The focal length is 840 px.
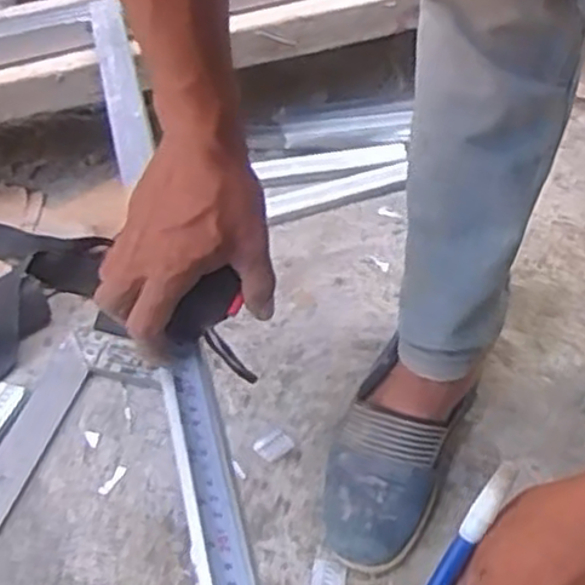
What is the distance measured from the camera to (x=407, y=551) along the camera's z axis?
71.4 cm

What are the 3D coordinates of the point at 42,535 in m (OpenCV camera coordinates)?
(-0.212, 0.208, 0.753)

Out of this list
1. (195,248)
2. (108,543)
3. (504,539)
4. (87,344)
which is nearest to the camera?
(504,539)

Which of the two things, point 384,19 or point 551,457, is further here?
point 384,19

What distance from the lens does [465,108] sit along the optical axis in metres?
0.574

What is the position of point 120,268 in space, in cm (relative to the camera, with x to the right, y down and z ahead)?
(-10.2, -1.5, 51.3)

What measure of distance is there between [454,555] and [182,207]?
244 millimetres

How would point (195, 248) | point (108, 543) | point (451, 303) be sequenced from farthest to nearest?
point (108, 543), point (451, 303), point (195, 248)

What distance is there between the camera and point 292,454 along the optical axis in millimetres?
778

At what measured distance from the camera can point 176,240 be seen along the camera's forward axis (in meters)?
0.494

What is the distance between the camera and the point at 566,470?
0.744 m

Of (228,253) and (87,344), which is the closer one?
(228,253)

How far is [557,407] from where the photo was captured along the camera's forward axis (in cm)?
78.0

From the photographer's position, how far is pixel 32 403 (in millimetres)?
819

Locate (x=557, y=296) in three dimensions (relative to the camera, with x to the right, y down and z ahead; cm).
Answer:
(27.7, 0.4, 85.7)

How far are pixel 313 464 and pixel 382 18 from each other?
1.520ft

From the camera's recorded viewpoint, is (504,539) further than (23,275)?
No

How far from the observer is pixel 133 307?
0.511 metres

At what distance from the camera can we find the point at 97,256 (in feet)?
3.039

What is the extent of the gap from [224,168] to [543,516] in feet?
0.845

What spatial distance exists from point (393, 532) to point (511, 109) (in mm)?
353

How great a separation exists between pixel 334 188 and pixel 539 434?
35.9 centimetres

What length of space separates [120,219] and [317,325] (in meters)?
0.250
